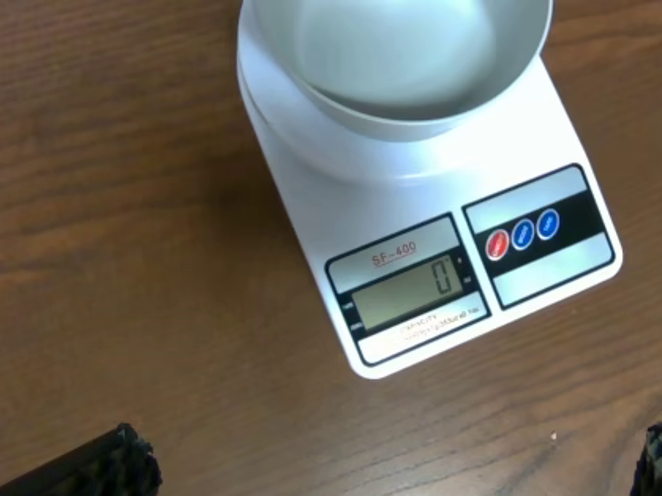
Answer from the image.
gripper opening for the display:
1.9 centimetres
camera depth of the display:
25.0 centimetres
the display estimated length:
5.1 centimetres
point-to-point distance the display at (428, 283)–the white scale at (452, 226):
3.0 centimetres
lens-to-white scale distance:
25.3 centimetres
